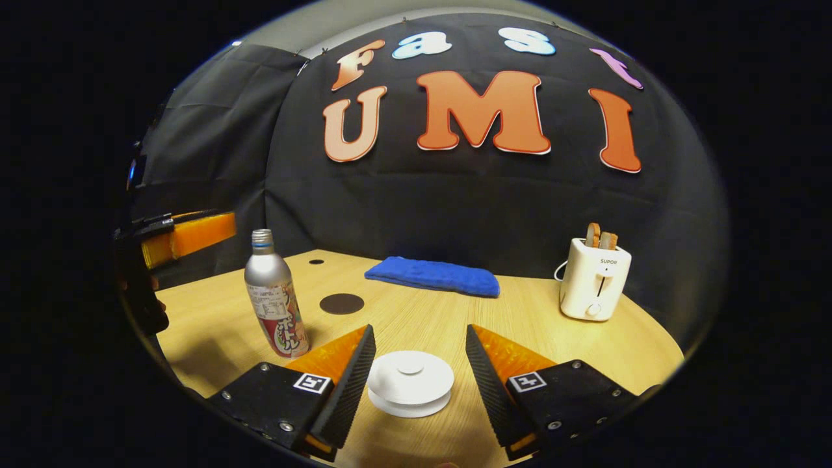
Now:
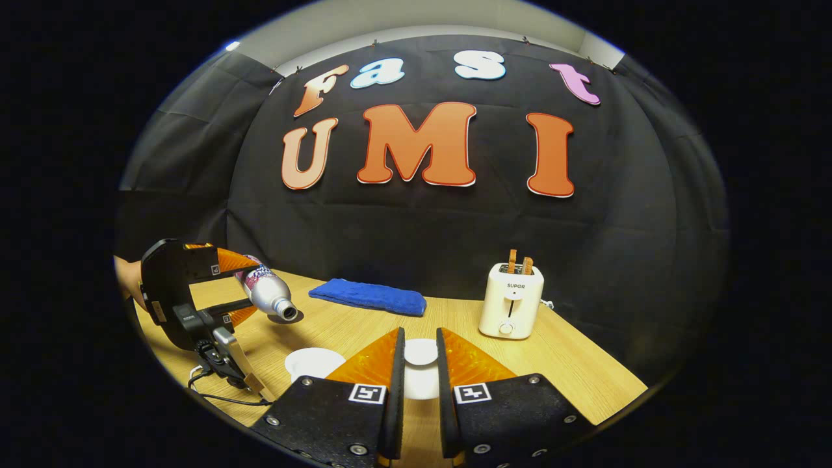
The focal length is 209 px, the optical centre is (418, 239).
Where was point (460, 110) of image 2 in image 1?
[524, 79]
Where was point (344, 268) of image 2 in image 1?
[401, 244]
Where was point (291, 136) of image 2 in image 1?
[332, 108]
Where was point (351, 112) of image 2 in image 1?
[400, 80]
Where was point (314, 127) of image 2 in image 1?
[359, 97]
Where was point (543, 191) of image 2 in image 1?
[615, 165]
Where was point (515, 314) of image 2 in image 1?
[603, 293]
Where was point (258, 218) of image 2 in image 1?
[299, 196]
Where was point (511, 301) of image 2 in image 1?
[602, 279]
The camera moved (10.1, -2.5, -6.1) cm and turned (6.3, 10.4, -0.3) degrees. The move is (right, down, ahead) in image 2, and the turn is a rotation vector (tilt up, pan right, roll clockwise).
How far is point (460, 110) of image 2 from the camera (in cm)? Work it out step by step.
Same point in image 1: (524, 79)
Lens distortion: too large to triangulate
Depth ≈ 54.5 cm
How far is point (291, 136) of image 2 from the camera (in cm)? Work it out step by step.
Same point in image 1: (332, 108)
Lens distortion: too large to triangulate
Depth ≈ 74.5 cm
